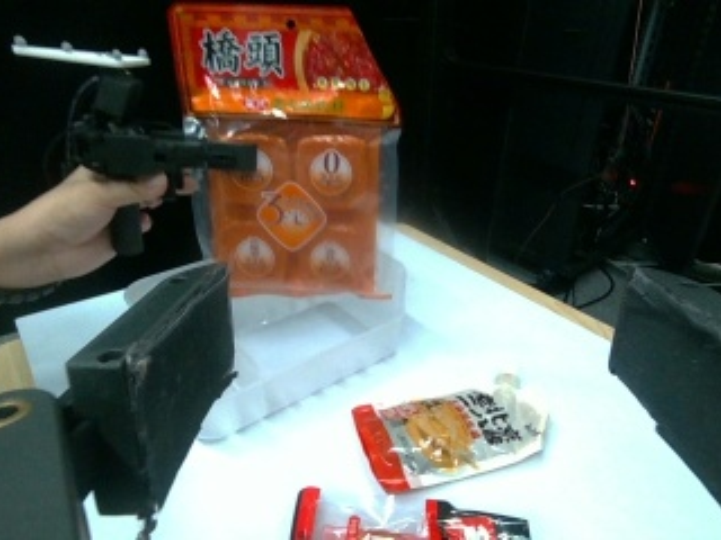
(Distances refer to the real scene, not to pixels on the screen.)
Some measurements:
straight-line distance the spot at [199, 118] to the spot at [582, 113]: 137.6 centimetres
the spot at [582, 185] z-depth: 157.6 centimetres
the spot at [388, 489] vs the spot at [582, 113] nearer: the spot at [388, 489]
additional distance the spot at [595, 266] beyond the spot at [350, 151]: 155.8 centimetres
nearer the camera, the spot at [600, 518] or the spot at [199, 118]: the spot at [600, 518]
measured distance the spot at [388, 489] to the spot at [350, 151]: 26.9 centimetres
